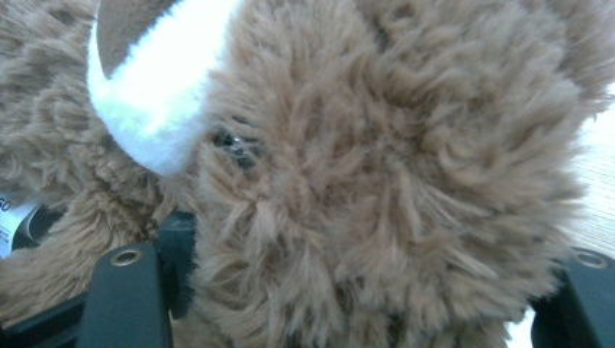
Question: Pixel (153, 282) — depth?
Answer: Roughly 6.6 cm.

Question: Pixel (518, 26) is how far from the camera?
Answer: Roughly 6.5 cm.

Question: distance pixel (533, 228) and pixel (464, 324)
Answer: Roughly 2.4 cm.

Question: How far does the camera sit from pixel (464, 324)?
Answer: Roughly 6.1 cm.

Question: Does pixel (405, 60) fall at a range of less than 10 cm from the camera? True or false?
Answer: True.

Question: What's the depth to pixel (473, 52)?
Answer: Roughly 6.4 cm.

